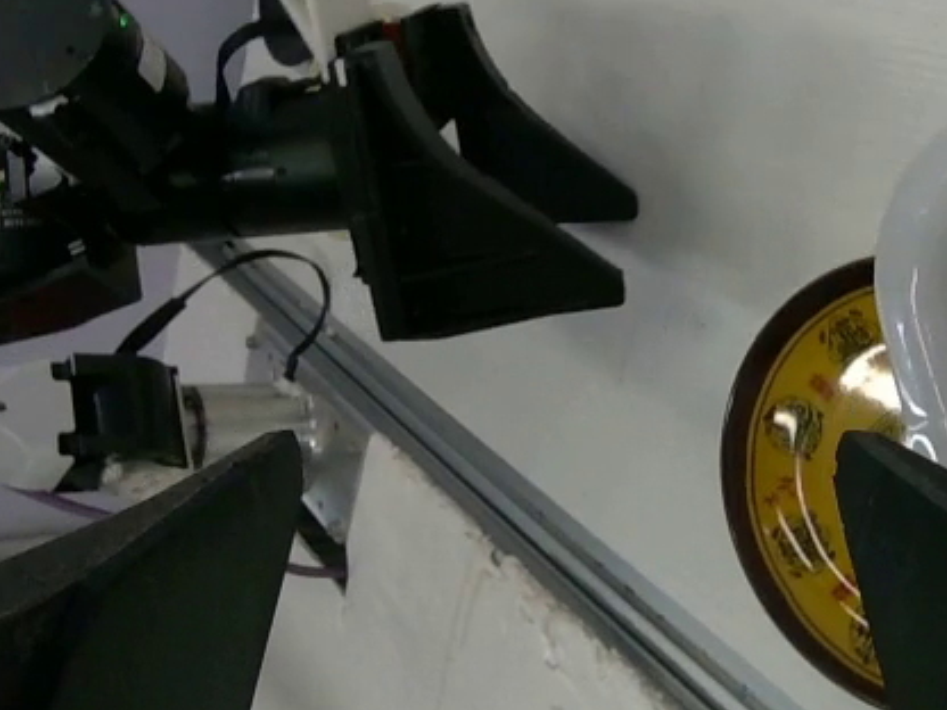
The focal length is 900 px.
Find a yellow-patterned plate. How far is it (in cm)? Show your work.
Pixel: (816, 378)
Edges: (797, 646), (822, 278)
Apparent span = √((822 - 797)² + (646 - 278)²) = 369 px
Actual span ≈ 13.1 cm
Distance from the camera = focal length × actual span / apparent span = 900 × 13.1 / 369 = 32.0 cm
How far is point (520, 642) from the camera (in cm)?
44.8
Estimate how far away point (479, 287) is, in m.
0.304
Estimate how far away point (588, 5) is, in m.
0.437
